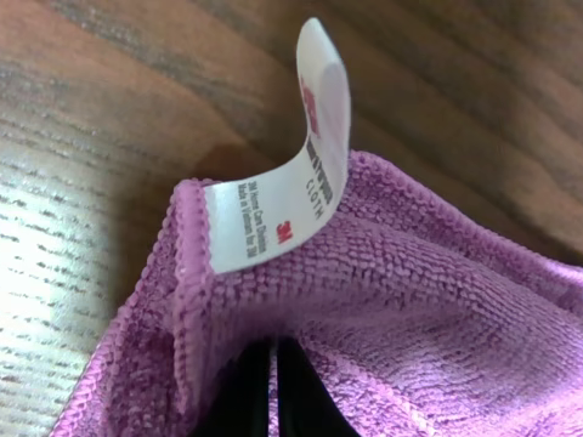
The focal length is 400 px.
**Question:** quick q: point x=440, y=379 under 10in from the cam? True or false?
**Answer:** true

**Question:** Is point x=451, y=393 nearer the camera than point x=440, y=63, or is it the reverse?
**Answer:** point x=440, y=63

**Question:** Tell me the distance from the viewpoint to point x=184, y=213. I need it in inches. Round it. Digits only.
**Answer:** 3

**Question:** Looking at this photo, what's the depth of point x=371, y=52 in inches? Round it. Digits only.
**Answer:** 3

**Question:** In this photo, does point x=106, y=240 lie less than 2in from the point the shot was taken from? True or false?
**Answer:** false

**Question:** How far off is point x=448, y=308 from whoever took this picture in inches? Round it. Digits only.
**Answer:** 4

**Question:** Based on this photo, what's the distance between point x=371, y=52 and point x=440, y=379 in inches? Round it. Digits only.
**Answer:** 3

